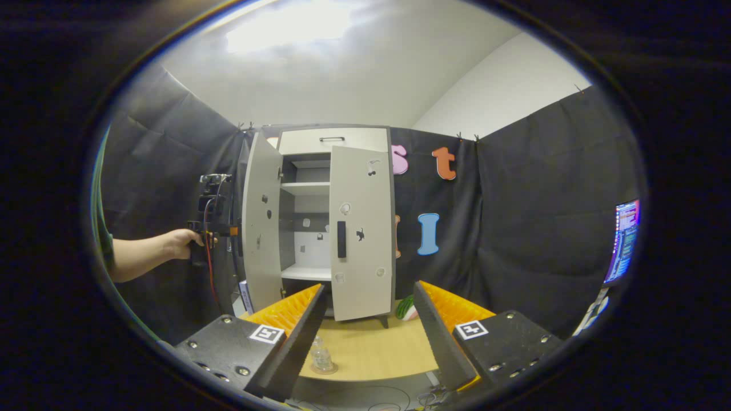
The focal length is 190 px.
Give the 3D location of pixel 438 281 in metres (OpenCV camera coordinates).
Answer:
(0.518, 0.581, 1.139)

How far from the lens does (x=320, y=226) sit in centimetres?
101.9

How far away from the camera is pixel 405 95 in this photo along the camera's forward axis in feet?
6.614

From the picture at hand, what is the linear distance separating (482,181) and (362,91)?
75.43 inches

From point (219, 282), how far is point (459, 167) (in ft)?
5.949

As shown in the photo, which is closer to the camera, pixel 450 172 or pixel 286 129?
pixel 286 129

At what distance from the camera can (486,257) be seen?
110.8 cm

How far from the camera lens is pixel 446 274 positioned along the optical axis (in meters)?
1.150

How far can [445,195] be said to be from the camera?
120.8 cm

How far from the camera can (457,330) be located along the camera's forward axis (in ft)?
0.222

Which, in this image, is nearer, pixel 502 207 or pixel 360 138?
pixel 360 138

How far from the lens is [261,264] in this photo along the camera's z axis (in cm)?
52.6

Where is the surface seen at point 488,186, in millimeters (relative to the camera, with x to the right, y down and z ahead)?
(961, -205, 1196)

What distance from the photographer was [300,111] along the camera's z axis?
2.199 m

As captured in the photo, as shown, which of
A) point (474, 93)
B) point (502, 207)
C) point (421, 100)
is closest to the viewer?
point (502, 207)

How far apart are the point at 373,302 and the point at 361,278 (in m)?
0.149

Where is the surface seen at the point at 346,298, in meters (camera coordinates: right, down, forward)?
(-0.084, 0.426, 0.686)

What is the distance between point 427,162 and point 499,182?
59.4cm

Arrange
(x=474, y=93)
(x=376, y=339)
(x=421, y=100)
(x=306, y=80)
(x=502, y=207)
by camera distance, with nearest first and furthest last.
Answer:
(x=376, y=339), (x=502, y=207), (x=474, y=93), (x=306, y=80), (x=421, y=100)

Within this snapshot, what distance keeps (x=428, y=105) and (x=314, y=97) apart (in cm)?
164.8

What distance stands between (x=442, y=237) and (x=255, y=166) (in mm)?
1173

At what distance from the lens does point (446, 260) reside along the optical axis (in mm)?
1160

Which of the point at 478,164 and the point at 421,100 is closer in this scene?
the point at 478,164
